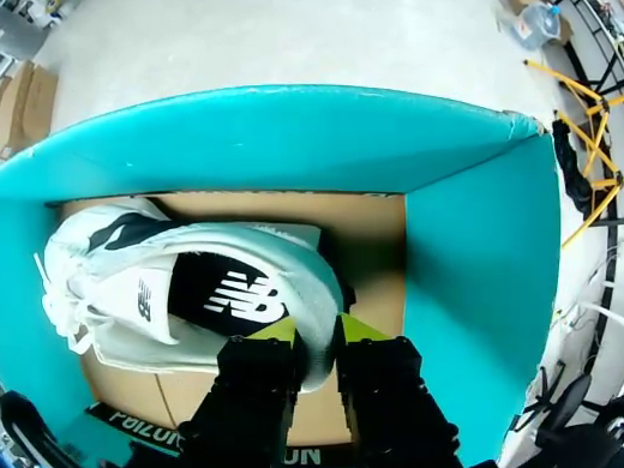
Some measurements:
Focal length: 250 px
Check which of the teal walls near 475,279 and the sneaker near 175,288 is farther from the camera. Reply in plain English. Of the teal walls near 475,279 and the sneaker near 175,288, the more remote from the camera is the sneaker.
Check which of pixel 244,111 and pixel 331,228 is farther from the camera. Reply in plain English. Of pixel 244,111 and pixel 331,228, the more remote from the camera is pixel 331,228.
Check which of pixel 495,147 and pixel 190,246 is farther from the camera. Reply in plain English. Of pixel 495,147 and pixel 190,246, the more remote from the camera is pixel 190,246.
